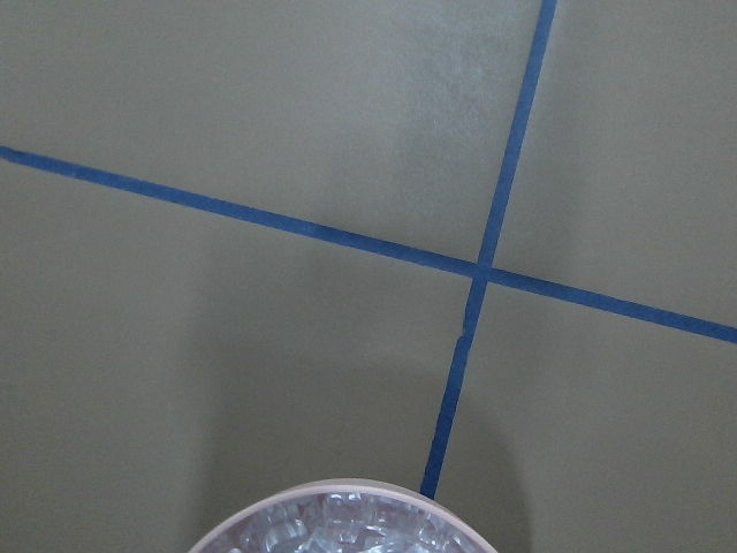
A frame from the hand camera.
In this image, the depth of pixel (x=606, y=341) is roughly 348 millimeters.
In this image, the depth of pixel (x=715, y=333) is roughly 346 millimeters.
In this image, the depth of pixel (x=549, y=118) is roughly 361 millimeters.
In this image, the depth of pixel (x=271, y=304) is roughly 357 millimeters.
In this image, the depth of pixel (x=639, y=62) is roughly 362 millimeters.
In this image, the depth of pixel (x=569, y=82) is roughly 362 millimeters.
